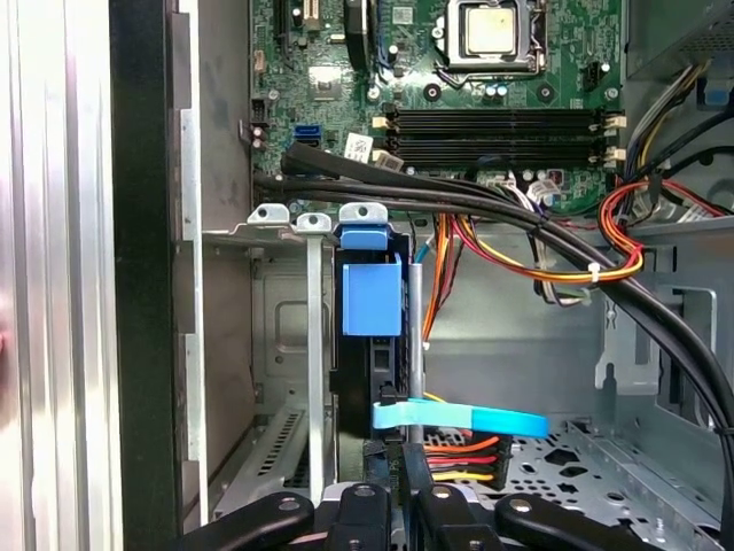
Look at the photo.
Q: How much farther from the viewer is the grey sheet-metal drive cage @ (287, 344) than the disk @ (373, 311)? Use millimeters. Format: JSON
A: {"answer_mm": 157}
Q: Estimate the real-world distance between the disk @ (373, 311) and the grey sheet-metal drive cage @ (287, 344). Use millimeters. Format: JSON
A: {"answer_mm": 171}
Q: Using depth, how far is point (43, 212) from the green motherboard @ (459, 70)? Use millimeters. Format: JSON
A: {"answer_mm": 308}
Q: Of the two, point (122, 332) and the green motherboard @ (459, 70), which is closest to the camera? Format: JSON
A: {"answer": "point (122, 332)"}
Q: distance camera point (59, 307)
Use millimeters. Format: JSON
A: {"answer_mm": 325}
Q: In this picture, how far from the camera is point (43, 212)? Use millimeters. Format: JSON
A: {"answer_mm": 322}
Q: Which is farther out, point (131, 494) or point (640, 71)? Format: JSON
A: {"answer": "point (640, 71)"}
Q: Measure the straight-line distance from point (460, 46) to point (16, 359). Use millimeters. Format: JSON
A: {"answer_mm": 383}
